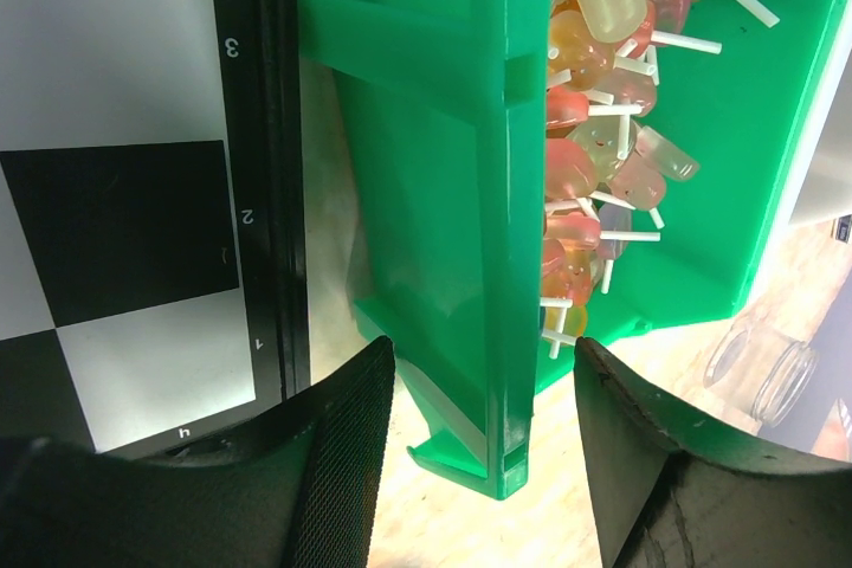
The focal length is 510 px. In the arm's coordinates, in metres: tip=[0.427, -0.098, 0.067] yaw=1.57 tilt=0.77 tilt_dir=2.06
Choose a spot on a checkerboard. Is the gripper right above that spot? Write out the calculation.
Checkerboard: at (116, 340)
Where the gripper would land: (432, 311)
Gap right in the image ~ -0.081 m
Gap up in the image ~ 0.027 m (measured parallel to the ground, though from here the point appears below the landing spot)
Image right, in the arm's axes = (cos(yaw), sin(yaw)) = (cos(1.57), sin(1.57)) = (0.001, 1.000)
Image up, in the arm's axes = (-sin(yaw), cos(yaw)) = (-1.000, 0.001)
Move = gap right * image right + gap up * image up = -0.081 * (0.001, 1.000) + 0.027 * (-1.000, 0.001) = (-0.027, -0.081) m
New position = tip + move = (0.427, -0.098) + (-0.027, -0.081) = (0.400, -0.179) m
Length of the move = sqrt((-0.027)**2 + (-0.081)**2) = 0.085 m
Lined up (within 0.02 m)? 0.085 >= 0.02, so no
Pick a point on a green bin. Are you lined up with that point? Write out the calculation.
Green bin: at (437, 62)
Where the gripper would land: (432, 311)
Gap right in the image ~ -0.025 m
Gap up in the image ~ 0.082 m
Image right, in the arm's axes = (cos(yaw), sin(yaw)) = (cos(1.57), sin(1.57)) = (0.001, 1.000)
Image up, in the arm's axes = (-sin(yaw), cos(yaw)) = (-1.000, 0.001)
Move = gap right * image right + gap up * image up = -0.025 * (0.001, 1.000) + 0.082 * (-1.000, 0.001) = (-0.082, -0.025) m
New position = tip + move = (0.427, -0.098) + (-0.082, -0.025) = (0.345, -0.123) m
Length of the move = sqrt((-0.082)**2 + (-0.025)**2) = 0.086 m
Lined up (within 0.02 m)? 0.086 >= 0.02, so no
